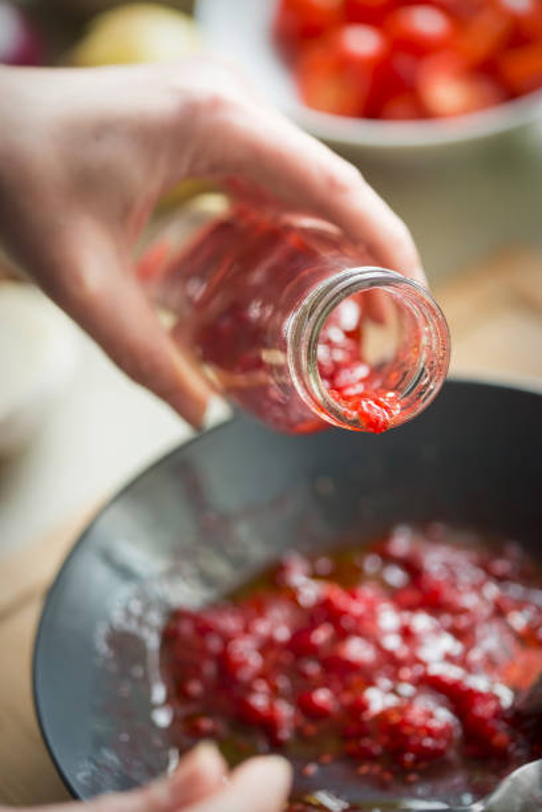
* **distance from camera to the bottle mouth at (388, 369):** 44.1 cm
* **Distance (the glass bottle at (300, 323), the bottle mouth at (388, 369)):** 3.7 cm
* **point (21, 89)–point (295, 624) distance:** 18.9 cm
